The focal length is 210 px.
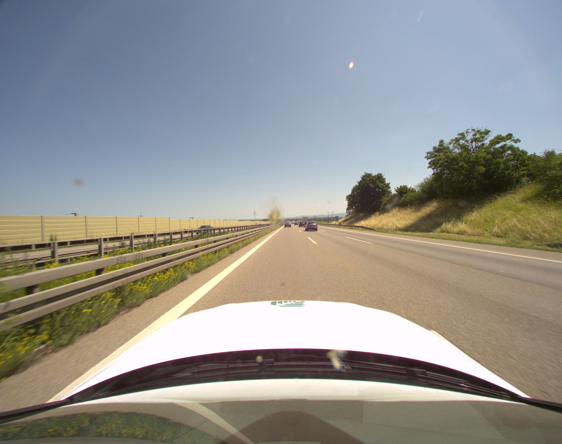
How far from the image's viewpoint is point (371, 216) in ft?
171

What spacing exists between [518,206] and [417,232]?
24.9ft

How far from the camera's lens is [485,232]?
57.2ft

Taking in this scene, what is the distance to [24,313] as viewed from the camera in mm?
2441

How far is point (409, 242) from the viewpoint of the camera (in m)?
14.3

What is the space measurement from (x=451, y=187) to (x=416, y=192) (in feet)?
53.3

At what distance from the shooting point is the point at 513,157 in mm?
24278

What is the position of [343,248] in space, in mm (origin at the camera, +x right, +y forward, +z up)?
(3238, 11615, -1523)

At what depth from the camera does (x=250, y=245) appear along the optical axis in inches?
551

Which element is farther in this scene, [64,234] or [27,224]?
[64,234]

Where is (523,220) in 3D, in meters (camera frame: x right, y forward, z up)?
(17.28, 15.24, 0.02)

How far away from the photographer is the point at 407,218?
108 feet

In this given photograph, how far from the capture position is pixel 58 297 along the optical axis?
286 cm

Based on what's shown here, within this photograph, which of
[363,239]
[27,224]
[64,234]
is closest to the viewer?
[363,239]

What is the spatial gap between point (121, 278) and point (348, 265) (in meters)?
6.17

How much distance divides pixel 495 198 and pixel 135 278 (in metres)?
31.5

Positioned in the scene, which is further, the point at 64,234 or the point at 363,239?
the point at 64,234

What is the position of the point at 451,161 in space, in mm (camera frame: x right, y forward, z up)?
(19257, 24333, 6766)

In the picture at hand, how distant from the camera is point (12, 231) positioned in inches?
833

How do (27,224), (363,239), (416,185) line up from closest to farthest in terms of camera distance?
(363,239) → (27,224) → (416,185)

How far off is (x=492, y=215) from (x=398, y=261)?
19.0 metres

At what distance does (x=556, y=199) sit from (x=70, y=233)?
4971 centimetres
